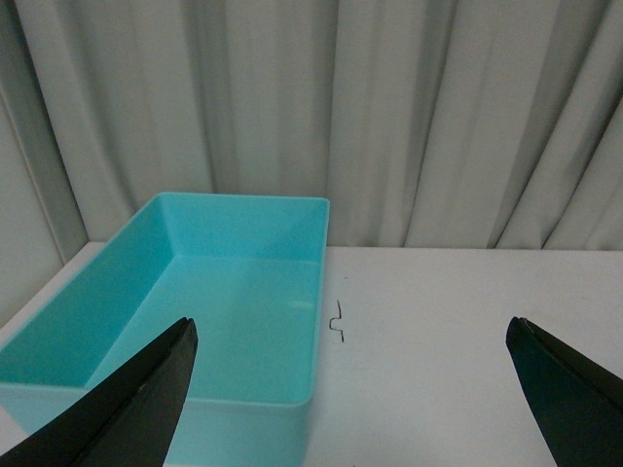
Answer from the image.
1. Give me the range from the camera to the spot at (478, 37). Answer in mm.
401 mm
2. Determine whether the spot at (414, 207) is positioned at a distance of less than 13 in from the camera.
Nope
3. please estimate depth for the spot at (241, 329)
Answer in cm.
45.0 cm
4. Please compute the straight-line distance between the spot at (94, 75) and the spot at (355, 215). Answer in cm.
36.1 cm
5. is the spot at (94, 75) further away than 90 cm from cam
Nope
